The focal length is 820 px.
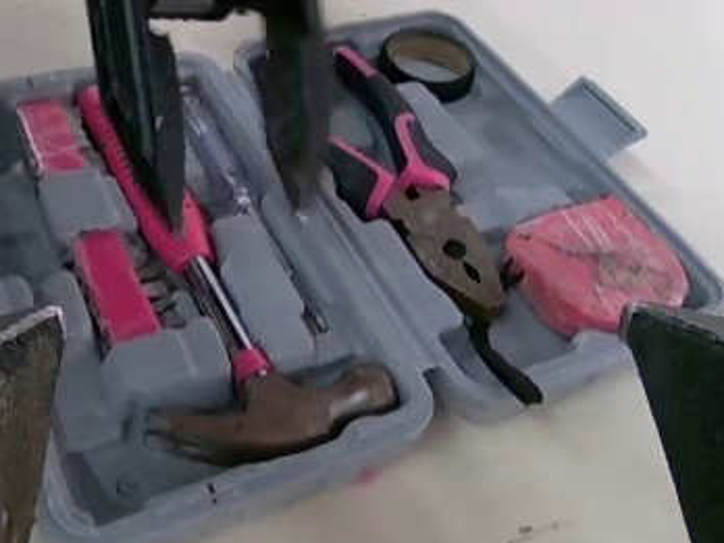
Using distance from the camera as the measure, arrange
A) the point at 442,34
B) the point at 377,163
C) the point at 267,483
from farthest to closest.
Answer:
the point at 442,34, the point at 377,163, the point at 267,483

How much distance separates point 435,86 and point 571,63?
9.7cm

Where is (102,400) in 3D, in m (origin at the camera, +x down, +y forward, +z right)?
(0.039, 0.239, -0.079)

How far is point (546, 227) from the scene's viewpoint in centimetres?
31.5

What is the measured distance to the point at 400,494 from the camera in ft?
0.813

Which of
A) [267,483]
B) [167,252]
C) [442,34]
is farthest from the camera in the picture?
[442,34]

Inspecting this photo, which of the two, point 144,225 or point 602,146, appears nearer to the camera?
point 144,225

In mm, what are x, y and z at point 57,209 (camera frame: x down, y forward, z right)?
(-22, 273, -106)

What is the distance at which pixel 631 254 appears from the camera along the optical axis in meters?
0.314

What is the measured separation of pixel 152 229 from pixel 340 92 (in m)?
0.120

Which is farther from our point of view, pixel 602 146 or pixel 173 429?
pixel 602 146

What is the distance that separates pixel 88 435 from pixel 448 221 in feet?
0.501

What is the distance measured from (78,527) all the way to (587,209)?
223mm

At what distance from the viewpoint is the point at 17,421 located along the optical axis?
0.082 metres

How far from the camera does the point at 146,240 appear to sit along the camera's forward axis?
280mm

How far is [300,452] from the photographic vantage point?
23.4cm

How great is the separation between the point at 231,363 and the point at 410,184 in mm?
110

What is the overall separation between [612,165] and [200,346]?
0.711ft

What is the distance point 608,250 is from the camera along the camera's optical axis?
0.313 meters

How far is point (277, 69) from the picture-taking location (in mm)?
251

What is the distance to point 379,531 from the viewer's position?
9.39 inches

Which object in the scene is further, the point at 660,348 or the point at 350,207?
the point at 350,207

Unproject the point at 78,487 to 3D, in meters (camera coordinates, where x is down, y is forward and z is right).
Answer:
(0.060, 0.215, -0.078)
